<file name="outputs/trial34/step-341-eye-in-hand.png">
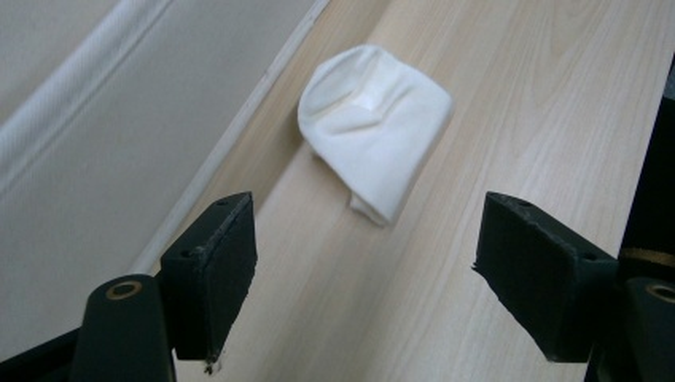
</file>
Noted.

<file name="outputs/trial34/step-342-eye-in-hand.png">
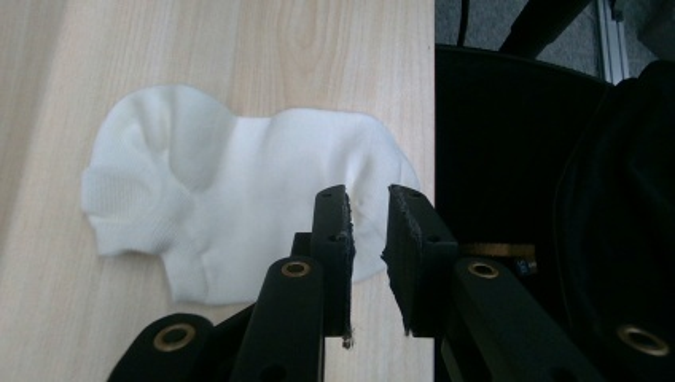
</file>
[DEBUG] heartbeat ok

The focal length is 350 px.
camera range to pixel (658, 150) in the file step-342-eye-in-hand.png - 9.5 inches
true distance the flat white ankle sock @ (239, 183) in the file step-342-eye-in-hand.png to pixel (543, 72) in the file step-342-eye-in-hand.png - 12.1 inches
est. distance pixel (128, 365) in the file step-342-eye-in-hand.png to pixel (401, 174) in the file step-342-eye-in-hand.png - 5.6 inches
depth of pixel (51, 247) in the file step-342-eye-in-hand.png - 5.6 inches
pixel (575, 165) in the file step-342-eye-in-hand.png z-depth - 10.3 inches
